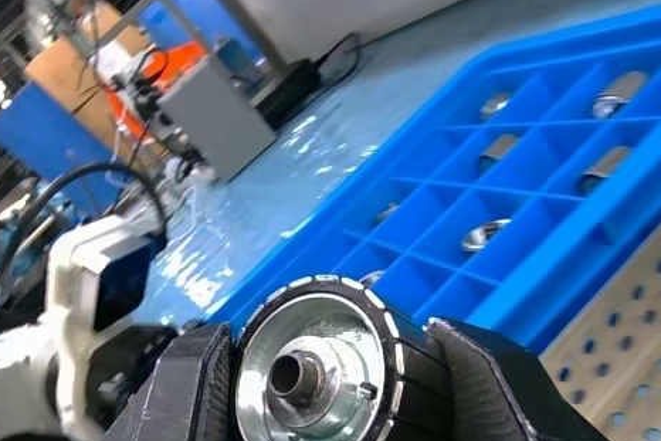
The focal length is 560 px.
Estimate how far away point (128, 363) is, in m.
0.267
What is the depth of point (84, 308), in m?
0.263
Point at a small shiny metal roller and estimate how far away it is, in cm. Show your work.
Location: (478, 237)
Edge pixels: (465, 250), (496, 219)
Apparent size = √((496 - 465)² + (250 - 219)²) = 44 px
True size ≈ 2.2 cm
Depth = focal length · true size / apparent size = 560 · 2.2 / 44 = 28.0 cm
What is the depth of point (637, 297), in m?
0.212
